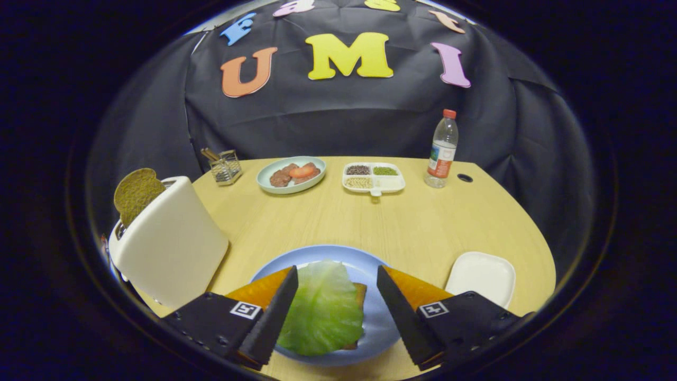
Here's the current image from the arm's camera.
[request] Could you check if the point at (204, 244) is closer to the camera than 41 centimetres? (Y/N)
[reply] Y
